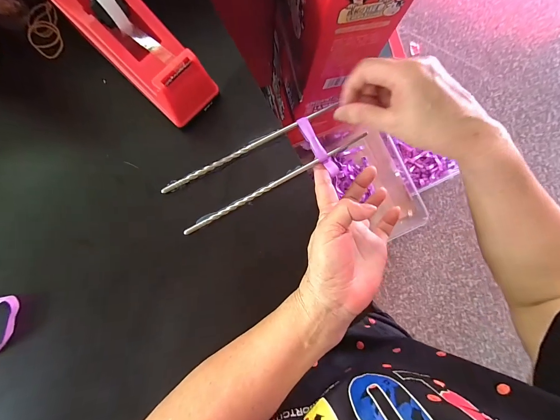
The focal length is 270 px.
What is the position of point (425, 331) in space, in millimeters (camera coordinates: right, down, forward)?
(562, 468, 1054)

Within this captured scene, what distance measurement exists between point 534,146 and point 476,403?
1.443 m

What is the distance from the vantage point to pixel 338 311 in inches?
9.19

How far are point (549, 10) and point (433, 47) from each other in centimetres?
62.7

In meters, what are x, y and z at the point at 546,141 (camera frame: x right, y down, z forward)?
(1.191, -0.306, 1.219)

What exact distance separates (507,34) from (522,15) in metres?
0.126

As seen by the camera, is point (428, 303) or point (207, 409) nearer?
point (207, 409)

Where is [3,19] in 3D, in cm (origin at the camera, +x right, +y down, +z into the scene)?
(-29.9, -20.6, 29.5)

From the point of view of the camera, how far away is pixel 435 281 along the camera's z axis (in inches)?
42.54

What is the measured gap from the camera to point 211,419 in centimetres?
21.5

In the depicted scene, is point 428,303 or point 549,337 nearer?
point 549,337

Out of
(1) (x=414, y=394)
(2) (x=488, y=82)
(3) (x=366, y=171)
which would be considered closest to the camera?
(1) (x=414, y=394)

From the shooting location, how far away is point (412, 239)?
108.2cm

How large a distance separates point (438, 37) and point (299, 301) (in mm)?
1480

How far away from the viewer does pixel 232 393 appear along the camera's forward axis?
0.220 metres

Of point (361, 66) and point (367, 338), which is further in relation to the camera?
point (367, 338)

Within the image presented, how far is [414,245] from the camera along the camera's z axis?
3.551 ft

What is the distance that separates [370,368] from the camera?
27.4cm

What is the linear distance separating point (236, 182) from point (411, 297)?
1.017 m

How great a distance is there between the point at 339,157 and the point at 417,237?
1.782ft

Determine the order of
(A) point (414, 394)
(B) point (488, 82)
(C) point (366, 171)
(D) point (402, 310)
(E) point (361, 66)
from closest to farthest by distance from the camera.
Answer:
(A) point (414, 394) → (E) point (361, 66) → (C) point (366, 171) → (D) point (402, 310) → (B) point (488, 82)

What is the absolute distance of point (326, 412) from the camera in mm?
228

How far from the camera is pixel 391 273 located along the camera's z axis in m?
1.073
